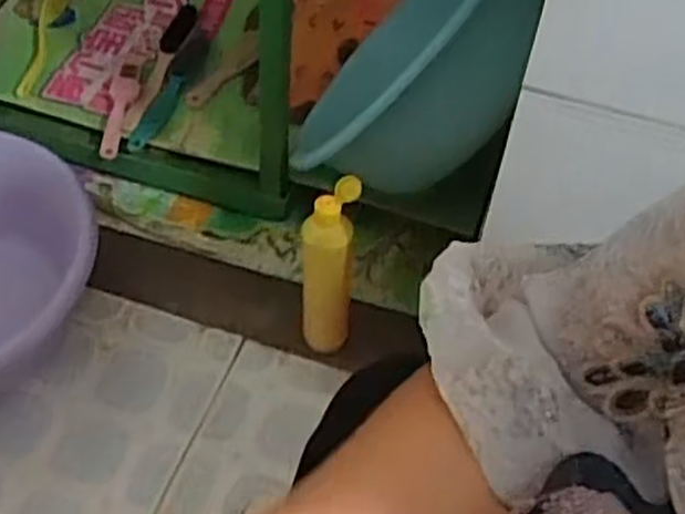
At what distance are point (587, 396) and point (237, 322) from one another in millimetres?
708

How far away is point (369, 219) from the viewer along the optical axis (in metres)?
1.106

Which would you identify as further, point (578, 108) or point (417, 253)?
point (417, 253)

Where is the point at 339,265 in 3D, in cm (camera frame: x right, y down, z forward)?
(-0.3, 0.9, 90.8)

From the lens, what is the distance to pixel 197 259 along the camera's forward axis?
109.3 centimetres

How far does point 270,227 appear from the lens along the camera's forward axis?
3.714ft

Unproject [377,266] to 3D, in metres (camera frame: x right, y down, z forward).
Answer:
(0.044, 0.012, 1.101)

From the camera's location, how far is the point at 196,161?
115.0 centimetres

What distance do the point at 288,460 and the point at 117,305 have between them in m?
0.300

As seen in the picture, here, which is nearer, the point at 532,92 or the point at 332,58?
the point at 532,92

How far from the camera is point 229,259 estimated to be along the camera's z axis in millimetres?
1103

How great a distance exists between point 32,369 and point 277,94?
483mm

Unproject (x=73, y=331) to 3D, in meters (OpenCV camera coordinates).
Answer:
(-0.310, 0.086, 1.017)

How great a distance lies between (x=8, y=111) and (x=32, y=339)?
34.4cm

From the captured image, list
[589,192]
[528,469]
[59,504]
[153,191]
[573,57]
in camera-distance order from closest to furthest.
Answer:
[528,469] < [573,57] < [589,192] < [59,504] < [153,191]

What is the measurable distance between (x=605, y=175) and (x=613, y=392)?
0.981ft

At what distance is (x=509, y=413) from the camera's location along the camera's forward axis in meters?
0.372

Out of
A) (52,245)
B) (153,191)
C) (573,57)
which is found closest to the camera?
(573,57)

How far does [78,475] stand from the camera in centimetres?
92.0

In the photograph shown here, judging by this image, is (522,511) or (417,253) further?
(417,253)

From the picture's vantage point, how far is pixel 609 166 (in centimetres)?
64.2

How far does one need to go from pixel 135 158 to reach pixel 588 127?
0.694 m

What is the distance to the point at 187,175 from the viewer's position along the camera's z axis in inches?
45.30
